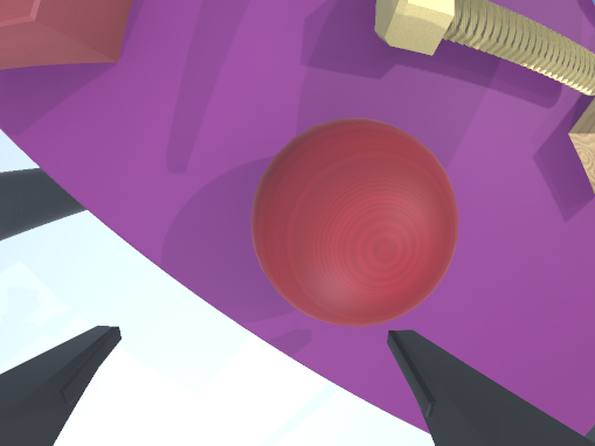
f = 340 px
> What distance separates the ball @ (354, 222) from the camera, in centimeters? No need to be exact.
About 6 centimeters
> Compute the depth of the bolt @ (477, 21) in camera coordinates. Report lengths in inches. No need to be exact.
About 3 inches
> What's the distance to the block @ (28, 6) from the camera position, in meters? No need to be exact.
About 0.05 meters
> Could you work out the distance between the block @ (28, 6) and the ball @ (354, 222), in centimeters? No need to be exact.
About 9 centimeters
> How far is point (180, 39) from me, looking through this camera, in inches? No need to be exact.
About 4 inches
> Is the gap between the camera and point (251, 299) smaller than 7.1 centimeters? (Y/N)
N
